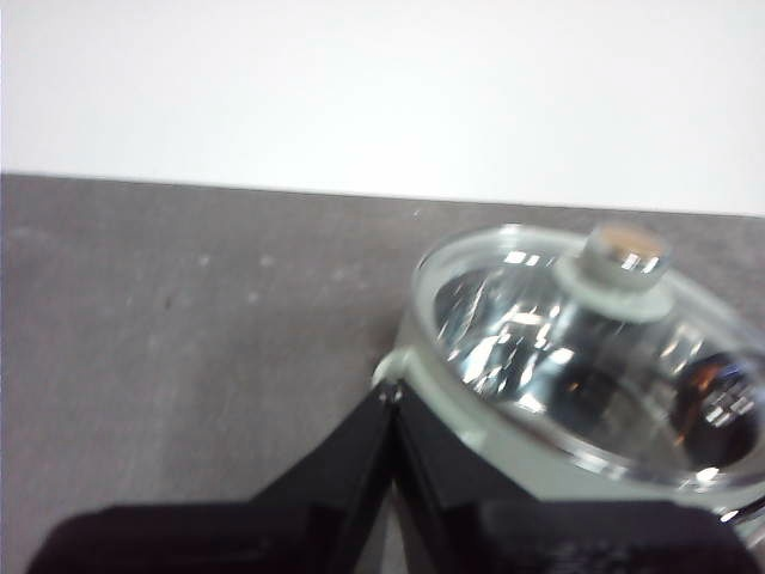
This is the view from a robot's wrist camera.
Say whether the lid is less than 20 cm from the pincer tips. (Y/N) N
